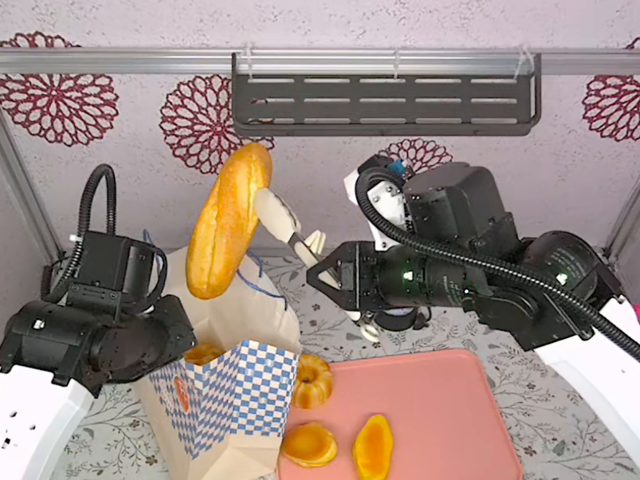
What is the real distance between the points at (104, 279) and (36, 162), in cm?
71.3
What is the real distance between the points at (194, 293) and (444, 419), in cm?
47.8
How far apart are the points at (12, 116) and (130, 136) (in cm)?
20.0
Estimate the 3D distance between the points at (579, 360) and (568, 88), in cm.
75.6
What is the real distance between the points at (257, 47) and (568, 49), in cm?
49.8
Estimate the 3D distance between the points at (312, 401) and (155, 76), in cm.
60.0
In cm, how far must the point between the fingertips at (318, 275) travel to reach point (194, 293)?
17.9
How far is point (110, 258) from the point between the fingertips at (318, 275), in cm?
21.9
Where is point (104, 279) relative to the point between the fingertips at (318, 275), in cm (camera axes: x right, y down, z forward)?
-19.2, 1.0, -11.3
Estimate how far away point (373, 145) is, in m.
1.096
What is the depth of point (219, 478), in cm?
87.4
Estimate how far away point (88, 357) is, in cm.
47.3
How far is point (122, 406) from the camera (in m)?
1.014
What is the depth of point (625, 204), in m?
1.192
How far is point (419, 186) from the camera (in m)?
0.461
